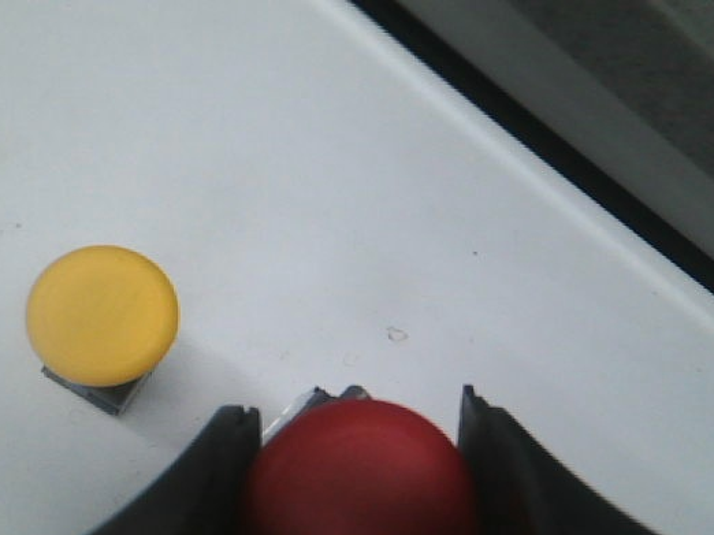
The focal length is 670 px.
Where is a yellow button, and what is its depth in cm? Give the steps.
Position in the image: (101, 307)
Edge pixels: (103, 246), (103, 385)
Apparent size = 385 - 246 = 139 px
Physical size ~ 3.7 cm
Depth = focal length * physical size / apparent size = 670 * 3.7 / 139 = 17.8 cm
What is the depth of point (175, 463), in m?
0.091
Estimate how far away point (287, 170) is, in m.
0.284
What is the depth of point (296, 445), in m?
0.108
